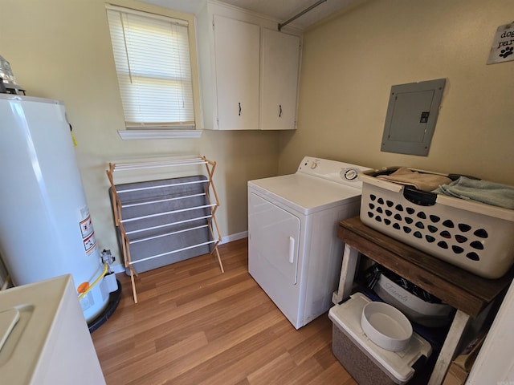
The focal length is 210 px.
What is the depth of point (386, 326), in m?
1.192
